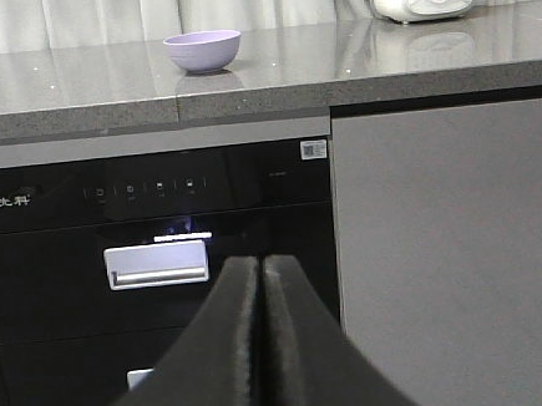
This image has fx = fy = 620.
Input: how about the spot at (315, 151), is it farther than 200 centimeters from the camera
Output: no
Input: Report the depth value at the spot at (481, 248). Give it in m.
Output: It's 1.034 meters away.
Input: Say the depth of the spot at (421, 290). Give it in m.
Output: Approximately 1.064 meters.
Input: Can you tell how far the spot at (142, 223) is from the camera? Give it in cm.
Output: The depth is 100.4 centimeters.
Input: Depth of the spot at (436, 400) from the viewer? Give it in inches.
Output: It's 45.6 inches away.
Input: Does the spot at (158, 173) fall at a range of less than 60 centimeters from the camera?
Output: no
